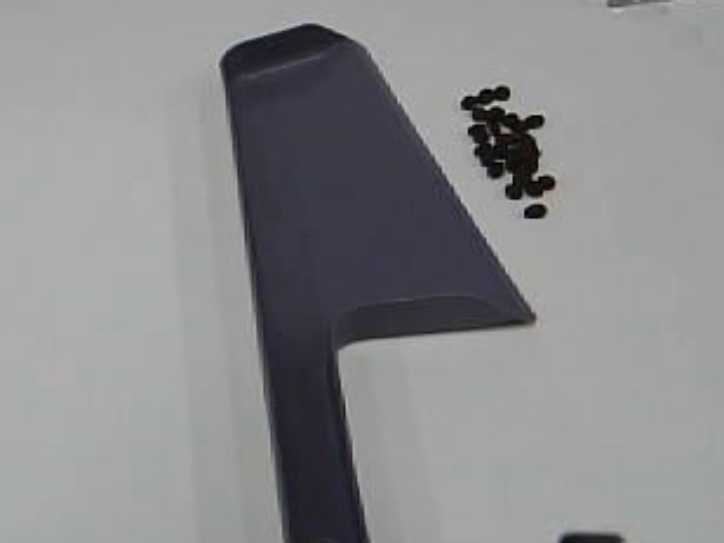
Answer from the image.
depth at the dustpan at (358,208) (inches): 20
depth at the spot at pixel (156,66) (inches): 23
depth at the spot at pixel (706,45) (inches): 23
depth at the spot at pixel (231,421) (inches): 17
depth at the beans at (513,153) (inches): 21
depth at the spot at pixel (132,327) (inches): 18
